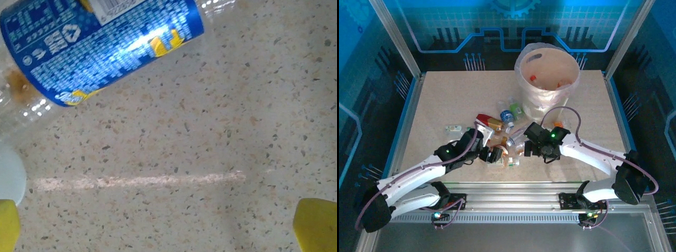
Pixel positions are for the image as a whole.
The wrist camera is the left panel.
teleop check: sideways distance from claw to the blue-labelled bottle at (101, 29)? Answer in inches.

0.8 in to the left

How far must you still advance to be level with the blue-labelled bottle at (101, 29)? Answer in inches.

1.8 in

